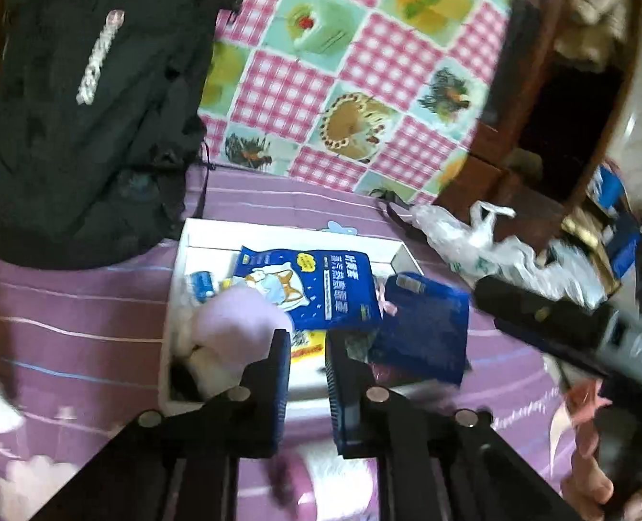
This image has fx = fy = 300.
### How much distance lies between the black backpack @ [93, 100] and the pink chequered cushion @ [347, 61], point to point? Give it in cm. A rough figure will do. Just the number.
33

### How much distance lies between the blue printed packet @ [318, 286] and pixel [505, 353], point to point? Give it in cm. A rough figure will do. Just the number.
29

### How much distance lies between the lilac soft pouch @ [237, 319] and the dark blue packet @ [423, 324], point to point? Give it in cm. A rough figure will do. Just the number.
17

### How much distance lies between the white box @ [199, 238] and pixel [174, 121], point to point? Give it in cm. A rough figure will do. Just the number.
13

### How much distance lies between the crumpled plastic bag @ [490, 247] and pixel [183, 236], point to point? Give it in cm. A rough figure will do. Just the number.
36

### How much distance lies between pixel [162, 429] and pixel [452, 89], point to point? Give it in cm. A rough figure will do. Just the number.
51

